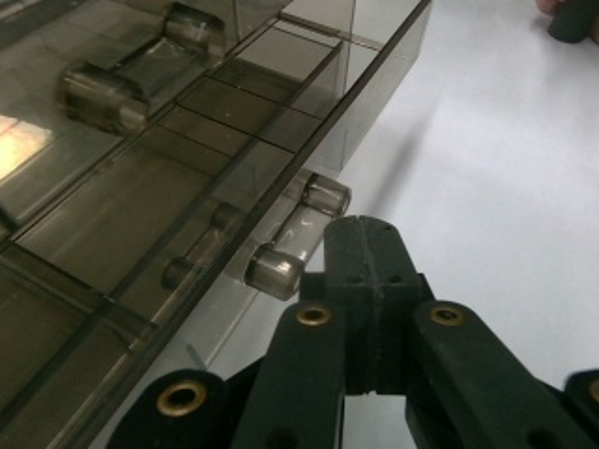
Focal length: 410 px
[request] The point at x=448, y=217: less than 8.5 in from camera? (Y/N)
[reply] Y
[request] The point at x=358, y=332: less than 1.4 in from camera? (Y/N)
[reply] N
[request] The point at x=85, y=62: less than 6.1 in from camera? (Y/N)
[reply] Y
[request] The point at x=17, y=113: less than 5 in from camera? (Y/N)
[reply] Y
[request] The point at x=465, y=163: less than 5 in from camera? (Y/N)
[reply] N
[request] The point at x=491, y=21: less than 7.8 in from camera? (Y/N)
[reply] N
